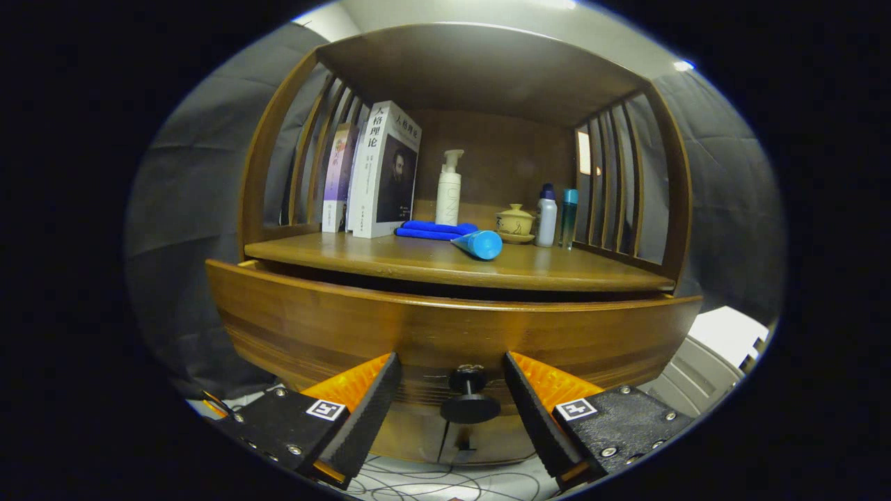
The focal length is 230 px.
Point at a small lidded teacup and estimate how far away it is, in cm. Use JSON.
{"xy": [515, 221], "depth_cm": 39.4}
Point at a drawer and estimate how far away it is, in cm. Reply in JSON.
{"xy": [445, 334], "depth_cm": 13.5}
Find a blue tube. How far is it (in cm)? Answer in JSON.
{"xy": [480, 243], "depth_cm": 23.0}
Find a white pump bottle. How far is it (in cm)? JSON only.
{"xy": [449, 188], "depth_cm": 40.0}
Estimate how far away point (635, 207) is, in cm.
26.5
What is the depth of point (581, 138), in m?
0.421
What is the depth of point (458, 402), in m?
0.103
